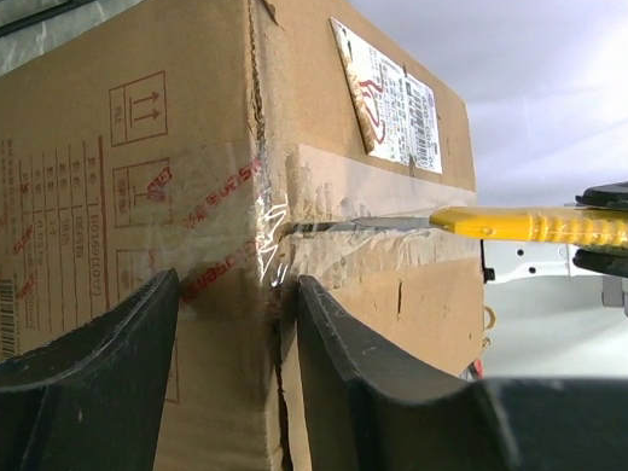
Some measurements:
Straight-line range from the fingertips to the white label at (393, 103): 0.126 meters.
